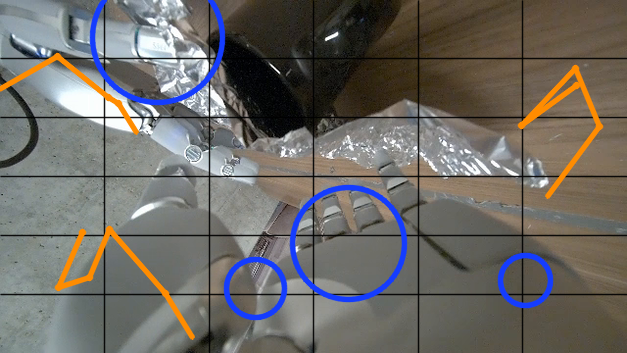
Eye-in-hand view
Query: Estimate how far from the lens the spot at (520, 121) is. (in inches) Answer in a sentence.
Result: Its depth is about 6.8 inches.
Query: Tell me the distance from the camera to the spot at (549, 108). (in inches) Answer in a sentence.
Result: The camera is 6.1 inches from the spot at (549, 108).
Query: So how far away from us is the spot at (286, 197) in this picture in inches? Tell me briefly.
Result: Estimated at 34.2 inches.
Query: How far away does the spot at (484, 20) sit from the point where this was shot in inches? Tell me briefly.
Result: Around 5.5 inches.
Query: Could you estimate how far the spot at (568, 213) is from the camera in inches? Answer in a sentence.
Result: I'd estimate 8.2 inches.
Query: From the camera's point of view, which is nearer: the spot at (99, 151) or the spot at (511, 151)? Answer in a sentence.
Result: The spot at (511, 151) is nearer the lens.
